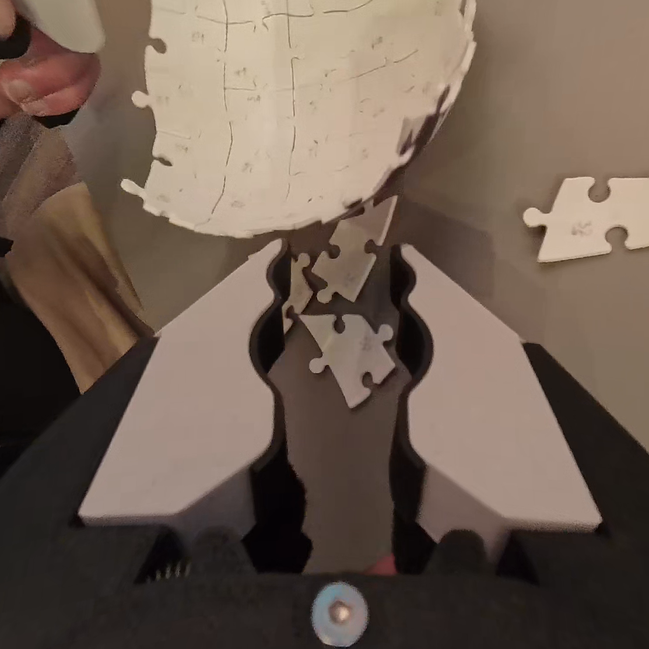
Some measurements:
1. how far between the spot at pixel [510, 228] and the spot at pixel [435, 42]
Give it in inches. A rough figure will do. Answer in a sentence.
The distance of the spot at pixel [510, 228] from the spot at pixel [435, 42] is about 2 inches.
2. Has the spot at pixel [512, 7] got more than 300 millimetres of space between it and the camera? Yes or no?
No.
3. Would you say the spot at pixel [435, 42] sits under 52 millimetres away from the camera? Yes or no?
No.
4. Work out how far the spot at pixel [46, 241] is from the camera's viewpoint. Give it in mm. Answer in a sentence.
Seen from the camera, the spot at pixel [46, 241] lies at a depth of 319 millimetres.
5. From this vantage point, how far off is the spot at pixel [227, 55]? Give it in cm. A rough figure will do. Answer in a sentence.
Along the camera's viewing axis, the spot at pixel [227, 55] is 16 centimetres out.
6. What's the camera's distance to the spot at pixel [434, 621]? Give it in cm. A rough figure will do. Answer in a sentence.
Along the camera's viewing axis, the spot at pixel [434, 621] is 5 centimetres out.
